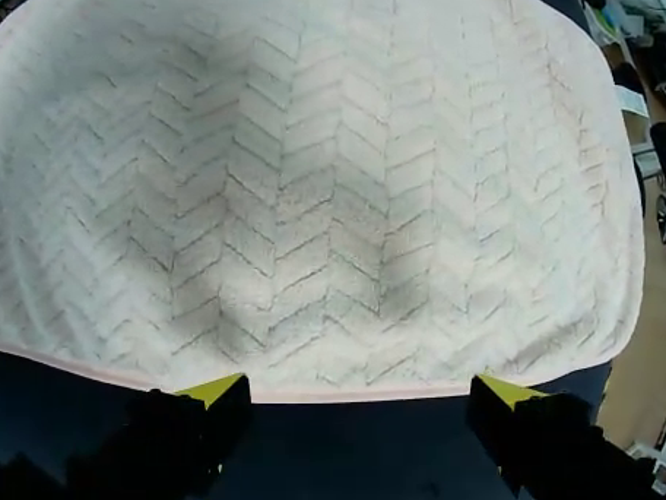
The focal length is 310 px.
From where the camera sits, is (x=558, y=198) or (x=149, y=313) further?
(x=558, y=198)

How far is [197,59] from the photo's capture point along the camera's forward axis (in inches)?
5.84

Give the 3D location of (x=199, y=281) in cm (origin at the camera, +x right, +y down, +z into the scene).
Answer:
(-6.7, 1.4, 14.3)

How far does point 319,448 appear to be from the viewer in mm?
153

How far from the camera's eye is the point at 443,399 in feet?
0.53

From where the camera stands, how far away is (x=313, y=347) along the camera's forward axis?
0.15m

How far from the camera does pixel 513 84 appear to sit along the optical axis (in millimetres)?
172

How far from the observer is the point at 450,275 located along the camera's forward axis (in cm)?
15.7

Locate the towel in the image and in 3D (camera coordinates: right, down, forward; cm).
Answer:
(284,163), at (-2.5, -4.4, 15.1)

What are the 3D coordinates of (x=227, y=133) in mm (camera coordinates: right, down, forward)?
(-57, -62, 149)

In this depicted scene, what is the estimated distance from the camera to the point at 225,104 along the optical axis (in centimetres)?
15.0

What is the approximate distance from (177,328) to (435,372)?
0.14m

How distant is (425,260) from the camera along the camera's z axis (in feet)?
0.51

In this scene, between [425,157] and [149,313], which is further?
[425,157]

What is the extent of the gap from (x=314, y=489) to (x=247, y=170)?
19.3cm

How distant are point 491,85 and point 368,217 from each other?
13.3 centimetres

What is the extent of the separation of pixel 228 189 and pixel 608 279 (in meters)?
0.28
